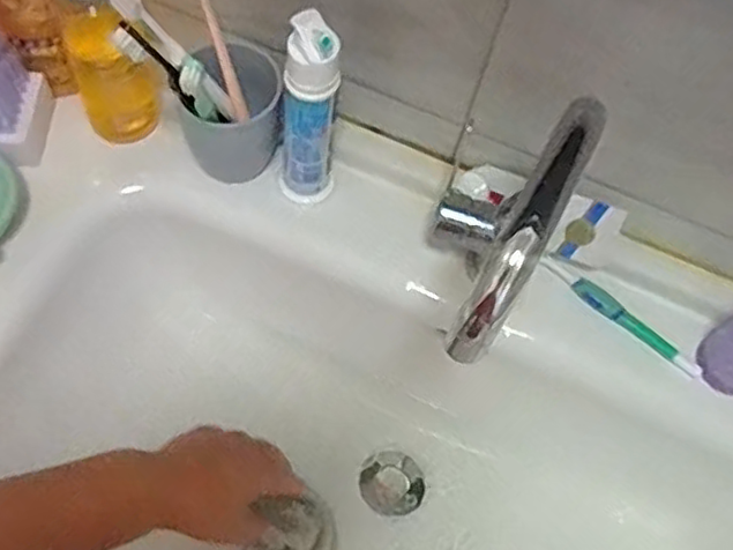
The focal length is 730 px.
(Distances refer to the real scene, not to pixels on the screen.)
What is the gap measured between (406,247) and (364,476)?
211 mm

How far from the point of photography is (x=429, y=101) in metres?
0.587

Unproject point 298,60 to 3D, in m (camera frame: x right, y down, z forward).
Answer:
(-0.046, -0.139, 0.493)

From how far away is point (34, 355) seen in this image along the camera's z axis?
56.7 cm

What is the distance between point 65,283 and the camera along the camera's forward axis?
1.945ft

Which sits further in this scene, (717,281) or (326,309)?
(326,309)

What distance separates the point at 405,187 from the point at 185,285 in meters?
0.207

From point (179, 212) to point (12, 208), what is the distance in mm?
136

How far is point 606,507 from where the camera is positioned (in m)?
0.639

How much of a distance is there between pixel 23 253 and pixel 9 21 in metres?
0.183

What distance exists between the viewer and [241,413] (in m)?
0.632

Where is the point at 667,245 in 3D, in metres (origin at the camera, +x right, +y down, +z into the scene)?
(0.227, -0.020, 0.581)

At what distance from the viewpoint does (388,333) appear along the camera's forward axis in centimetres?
65.8

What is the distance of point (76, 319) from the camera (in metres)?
0.589

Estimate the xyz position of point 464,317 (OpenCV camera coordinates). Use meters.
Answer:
(0.050, 0.023, 0.383)

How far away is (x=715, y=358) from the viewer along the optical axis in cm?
57.3

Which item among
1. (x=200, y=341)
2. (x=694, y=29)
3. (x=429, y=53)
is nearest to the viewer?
(x=694, y=29)

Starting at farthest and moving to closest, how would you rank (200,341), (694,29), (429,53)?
(200,341)
(429,53)
(694,29)

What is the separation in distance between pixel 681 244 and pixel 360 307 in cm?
25.8

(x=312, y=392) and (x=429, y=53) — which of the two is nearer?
(x=429, y=53)

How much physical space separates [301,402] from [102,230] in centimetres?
23.0

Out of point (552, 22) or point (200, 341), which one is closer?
point (552, 22)

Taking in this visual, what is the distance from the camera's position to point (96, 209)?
0.618 metres
